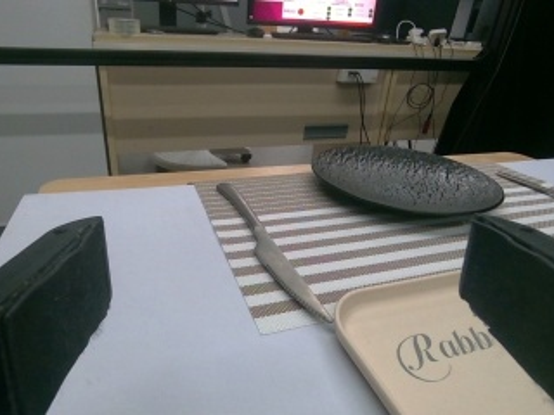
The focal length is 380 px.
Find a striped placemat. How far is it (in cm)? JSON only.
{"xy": [355, 246], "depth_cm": 32.7}
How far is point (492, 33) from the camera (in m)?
1.288
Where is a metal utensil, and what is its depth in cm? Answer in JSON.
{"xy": [267, 253], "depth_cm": 30.1}
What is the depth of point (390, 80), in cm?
160.8
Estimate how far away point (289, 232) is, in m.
0.343
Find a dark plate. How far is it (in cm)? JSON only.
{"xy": [407, 180], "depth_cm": 45.1}
